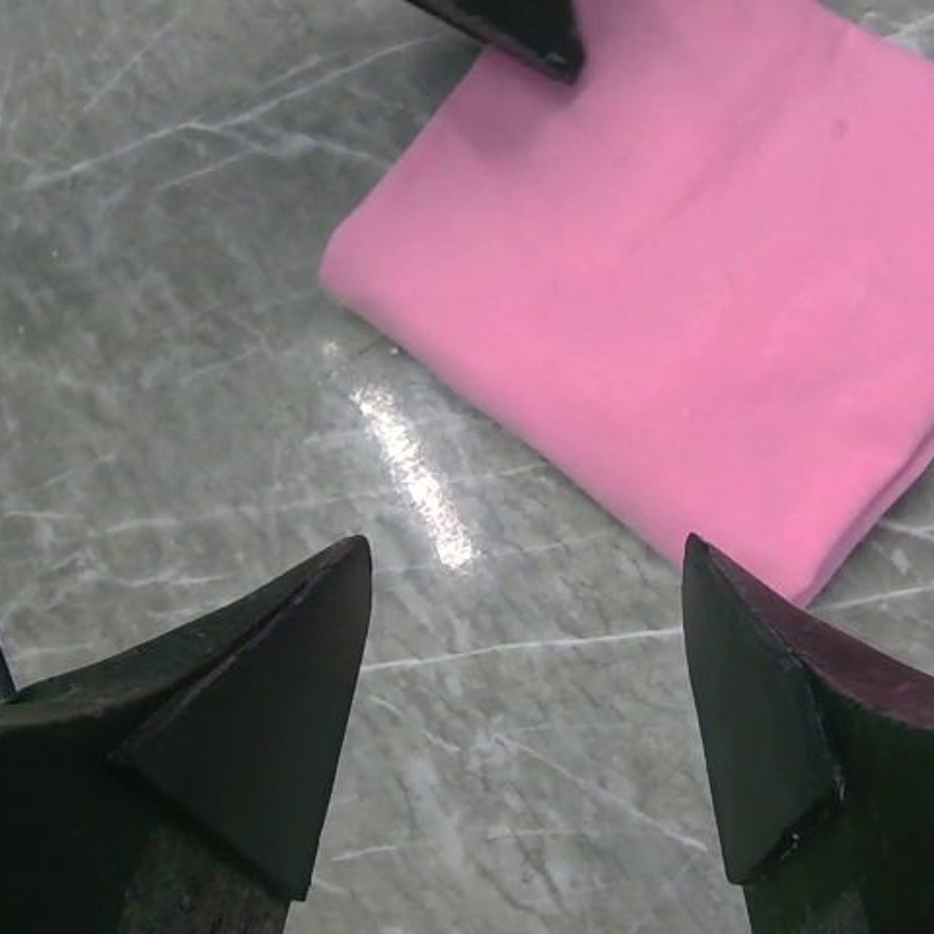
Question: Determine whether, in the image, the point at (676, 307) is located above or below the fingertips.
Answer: Above

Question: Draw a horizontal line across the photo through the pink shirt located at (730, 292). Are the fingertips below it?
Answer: Yes

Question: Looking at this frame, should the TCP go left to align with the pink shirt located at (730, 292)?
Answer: No

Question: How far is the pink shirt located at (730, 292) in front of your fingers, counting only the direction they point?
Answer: 14.8 centimeters

